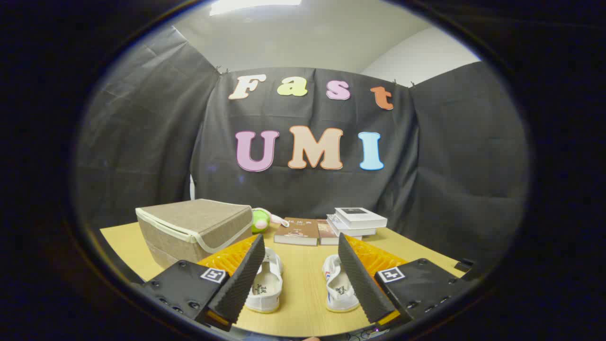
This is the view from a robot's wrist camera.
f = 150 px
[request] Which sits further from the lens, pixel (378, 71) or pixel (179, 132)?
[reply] pixel (378, 71)
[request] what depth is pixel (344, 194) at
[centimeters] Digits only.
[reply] 100.2
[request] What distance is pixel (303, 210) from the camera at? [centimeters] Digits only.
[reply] 100.0
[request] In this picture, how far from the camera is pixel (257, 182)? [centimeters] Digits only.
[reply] 99.5
